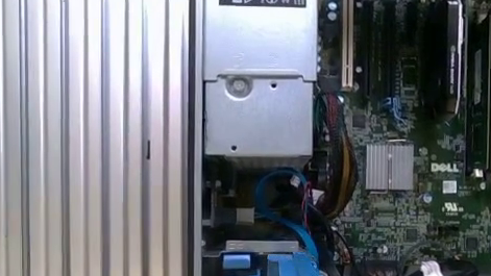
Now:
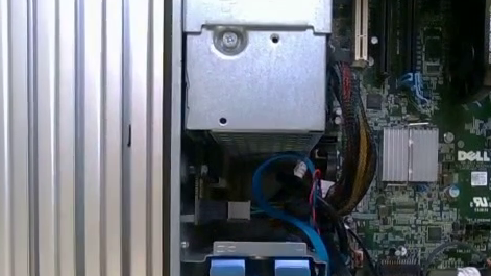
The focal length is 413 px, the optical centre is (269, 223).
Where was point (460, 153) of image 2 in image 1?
[433, 165]
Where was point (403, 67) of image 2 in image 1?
[384, 91]
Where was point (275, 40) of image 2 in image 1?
[274, 85]
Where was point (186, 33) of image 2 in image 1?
[205, 81]
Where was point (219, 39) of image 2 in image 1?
[231, 85]
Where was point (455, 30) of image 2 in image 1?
[426, 61]
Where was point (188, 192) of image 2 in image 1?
[205, 202]
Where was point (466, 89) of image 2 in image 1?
[434, 112]
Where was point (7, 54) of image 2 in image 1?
[43, 80]
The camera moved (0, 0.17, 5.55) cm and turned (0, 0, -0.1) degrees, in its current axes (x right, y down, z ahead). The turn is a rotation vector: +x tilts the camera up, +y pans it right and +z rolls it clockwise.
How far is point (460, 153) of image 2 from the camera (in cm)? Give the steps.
Match in image 1: (433, 165)
Lens distortion: small
Without the rotation = (433, 165) rotated by (0, 0, 0.1) degrees = (433, 165)
Shift in x = 433 - 460 = -27 px
Pixels from centre = 433 - 269 = 164 px
Depth = (focal length * move right - pixels from centre * move ahead) / shift = (413 * 0 - 164 * 5.55) / (-27) = (0 - 910.2) / (-27) = -910.2 / (-27) = 33.7 cm
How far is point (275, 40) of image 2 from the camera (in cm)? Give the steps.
Match in image 1: (274, 85)
Lens distortion: small
Without the rotation = (274, 85) rotated by (0, 0, 0.1) degrees = (274, 85)
Shift in y = 85 - 40 = 45 px
Pixels from centre = 85 - 223 = -138 px
Depth = (focal length * move down - pixels from centre * move ahead) / shift = (413 * 0.17 - (-138) * 5.55) / 45 = (70.21 - (-765.9)) / 45 = 836.11 / 45 = 18.6 cm
